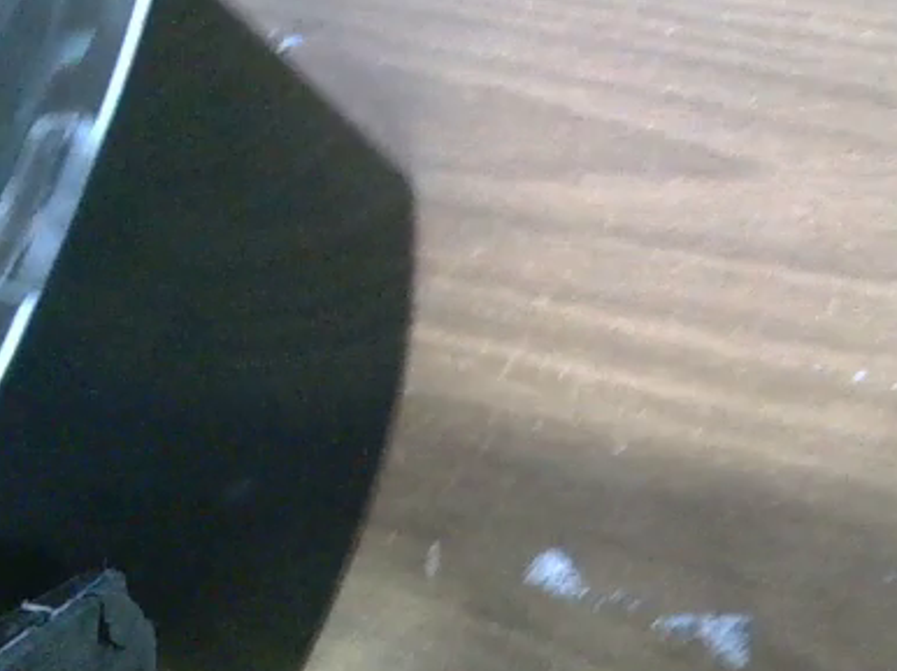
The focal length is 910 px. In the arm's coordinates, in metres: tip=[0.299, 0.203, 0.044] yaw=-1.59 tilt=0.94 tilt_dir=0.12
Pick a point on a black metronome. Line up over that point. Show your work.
Black metronome: at (112, 258)
Where the gripper would land: (608, 655)
Gap right in the picture ≈ -0.045 m
Gap up in the picture ≈ 0.036 m
Picture right, in the arm's axes = (cos(yaw), sin(yaw)) = (cos(-1.59), sin(-1.59)) = (-0.019, -1.000)
Picture up, in the arm's axes = (-sin(yaw), cos(yaw)) = (1.000, -0.019)
Move = gap right × picture right + gap up × picture up = -0.045 × (-0.019, -1.000) + 0.036 × (1.000, -0.019) = (0.037, 0.044) m
New position = tip + move = (0.299, 0.203) + (0.037, 0.044) = (0.336, 0.247) m
Length of the move = √(0.037² + 0.044²) = 0.057 m
Lined up already (within 0.02 m)? 0.057 ≥ 0.02, so no
